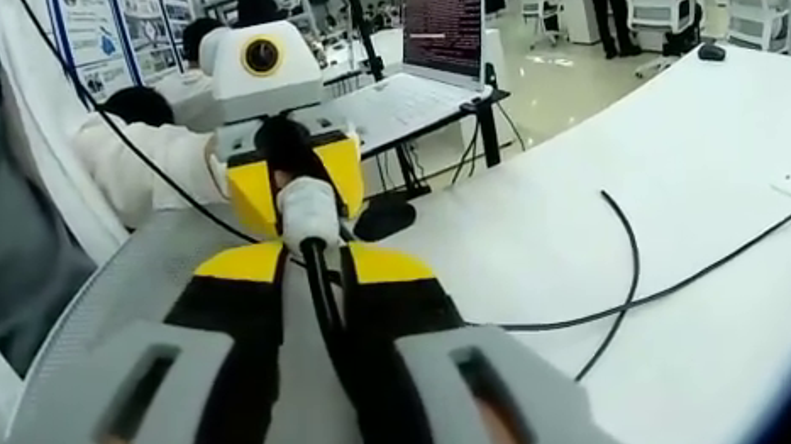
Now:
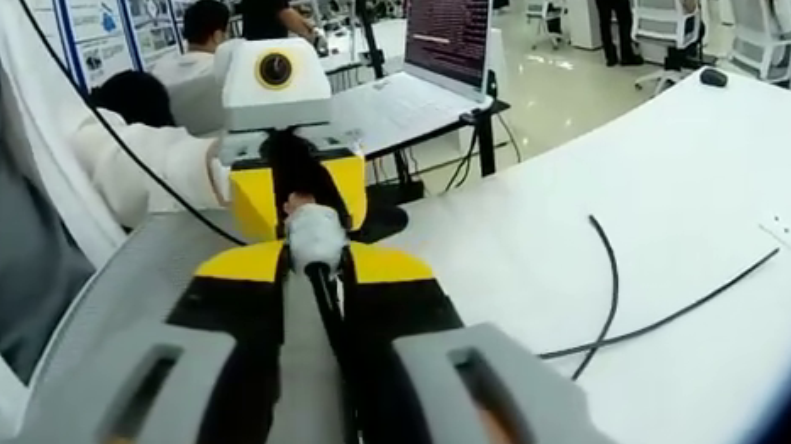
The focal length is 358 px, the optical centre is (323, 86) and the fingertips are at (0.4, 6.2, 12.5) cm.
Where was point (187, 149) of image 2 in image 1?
[186, 146]
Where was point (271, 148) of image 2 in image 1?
[265, 137]
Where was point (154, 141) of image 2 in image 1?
[155, 139]
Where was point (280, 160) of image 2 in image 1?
[274, 149]
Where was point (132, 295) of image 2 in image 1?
[133, 294]
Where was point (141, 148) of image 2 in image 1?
[143, 145]
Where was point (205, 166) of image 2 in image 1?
[205, 162]
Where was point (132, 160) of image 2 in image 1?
[136, 155]
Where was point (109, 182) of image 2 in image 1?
[111, 181]
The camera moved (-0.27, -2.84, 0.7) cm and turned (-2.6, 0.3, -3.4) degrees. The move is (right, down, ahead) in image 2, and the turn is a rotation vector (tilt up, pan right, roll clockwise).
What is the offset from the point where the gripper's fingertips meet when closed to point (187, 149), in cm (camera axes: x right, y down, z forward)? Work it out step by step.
Match in image 1: (186, 146)
Lens distortion: too large to triangulate
Depth by eye ≈ 30.9 cm
Right of the camera ≈ -12.5 cm
Down from the camera ≈ 5.8 cm
Offset = (right, down, depth) − fingertips = (-12.5, 5.8, 30.9) − (0.4, 6.2, 12.5) = (-12.9, -0.4, 18.4) cm
Is that point where the fingertips would close? no
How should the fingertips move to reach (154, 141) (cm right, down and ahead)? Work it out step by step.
Match in image 1: (155, 139)
Lens distortion: too large to triangulate
Depth by eye ≈ 31.8 cm
Right of the camera ≈ -16.4 cm
Down from the camera ≈ 5.3 cm
Offset = (right, down, depth) − fingertips = (-16.4, 5.3, 31.8) − (0.4, 6.2, 12.5) = (-16.8, -0.9, 19.3) cm
Is that point where the fingertips would close? no
